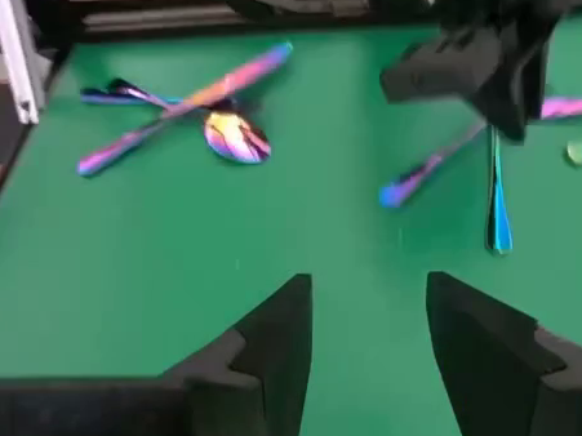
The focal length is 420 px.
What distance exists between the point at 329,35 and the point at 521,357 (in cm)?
42.3

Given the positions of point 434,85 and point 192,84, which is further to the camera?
point 192,84

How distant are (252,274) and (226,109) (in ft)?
0.527

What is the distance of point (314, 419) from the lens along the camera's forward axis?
25.8 centimetres

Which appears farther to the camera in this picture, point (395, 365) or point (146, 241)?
point (146, 241)

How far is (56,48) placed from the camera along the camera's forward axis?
1.545ft

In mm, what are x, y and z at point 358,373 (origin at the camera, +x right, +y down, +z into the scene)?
(44, 101, 267)

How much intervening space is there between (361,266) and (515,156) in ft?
0.524

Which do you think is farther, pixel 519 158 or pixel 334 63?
pixel 334 63

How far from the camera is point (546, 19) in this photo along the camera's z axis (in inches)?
8.97

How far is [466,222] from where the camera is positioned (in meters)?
0.306

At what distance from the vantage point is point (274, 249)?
12.61 inches

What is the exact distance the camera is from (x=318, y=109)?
15.04 inches

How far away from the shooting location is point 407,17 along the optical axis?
0.414 metres

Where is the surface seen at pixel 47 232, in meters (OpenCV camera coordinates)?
(-0.199, 0.012, 0.359)

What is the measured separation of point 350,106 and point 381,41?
92 millimetres

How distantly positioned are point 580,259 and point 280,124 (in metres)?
0.263

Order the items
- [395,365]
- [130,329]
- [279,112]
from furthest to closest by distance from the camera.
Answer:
[279,112], [130,329], [395,365]

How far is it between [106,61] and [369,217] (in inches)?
13.03

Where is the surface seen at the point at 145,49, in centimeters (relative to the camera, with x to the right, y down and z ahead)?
(-15.4, -17.9, 45.5)

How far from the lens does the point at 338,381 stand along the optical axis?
26.7 cm

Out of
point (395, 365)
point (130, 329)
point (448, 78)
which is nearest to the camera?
point (448, 78)

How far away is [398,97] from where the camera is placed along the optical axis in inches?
8.29
